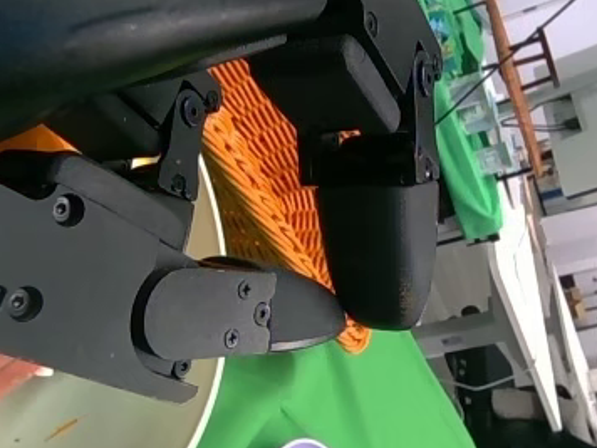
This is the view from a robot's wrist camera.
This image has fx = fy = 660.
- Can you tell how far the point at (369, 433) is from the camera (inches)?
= 24.1
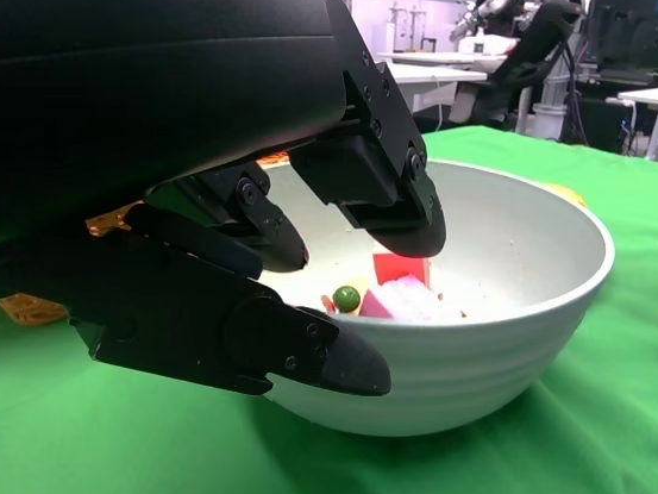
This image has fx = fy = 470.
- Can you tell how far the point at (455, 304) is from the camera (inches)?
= 12.1
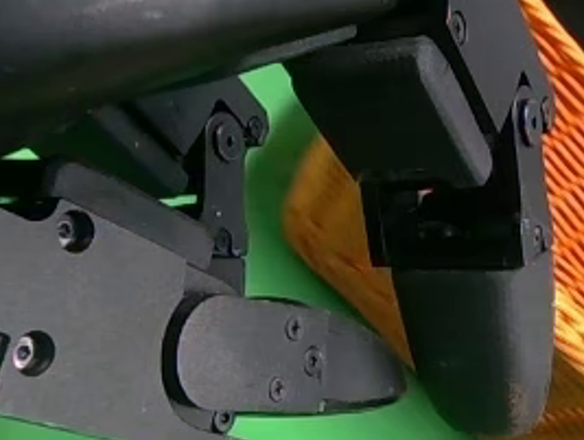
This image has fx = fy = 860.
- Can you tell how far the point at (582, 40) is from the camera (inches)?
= 33.7
